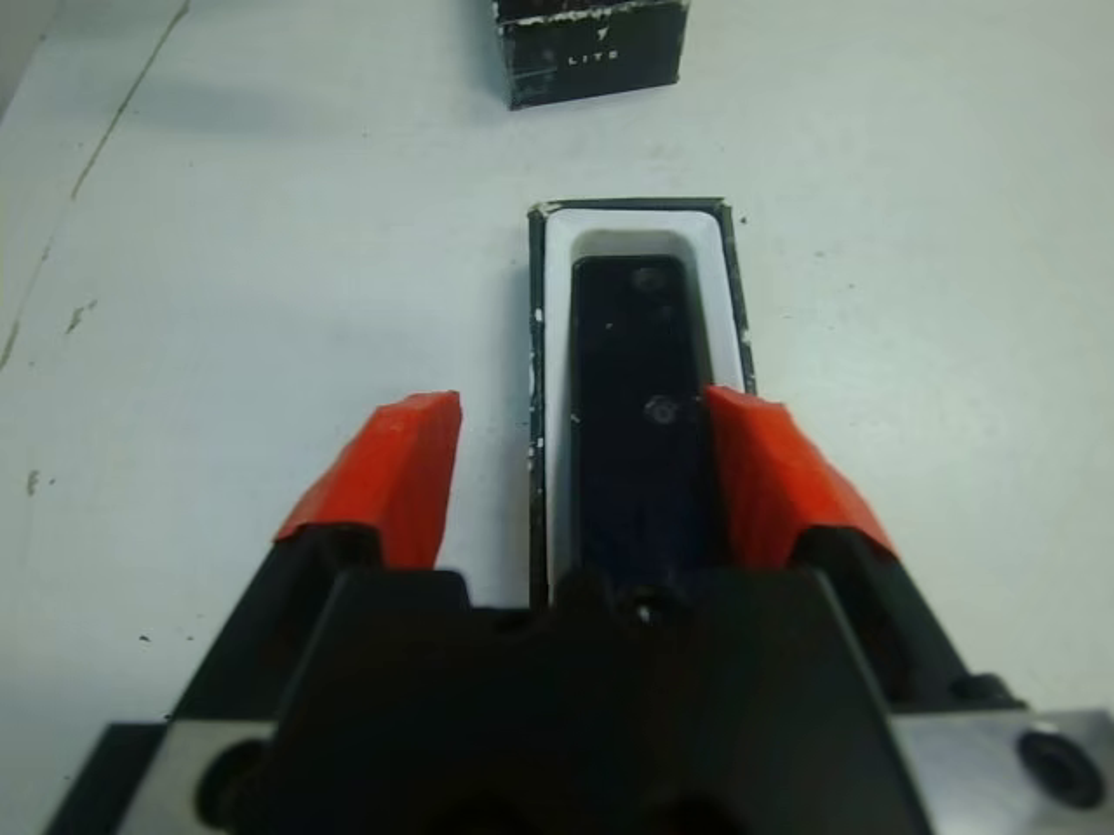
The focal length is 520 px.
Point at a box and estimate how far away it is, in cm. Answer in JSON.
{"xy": [566, 47], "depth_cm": 15.1}
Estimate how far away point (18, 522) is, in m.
0.14
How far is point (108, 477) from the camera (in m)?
0.14
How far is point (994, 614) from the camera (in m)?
0.12
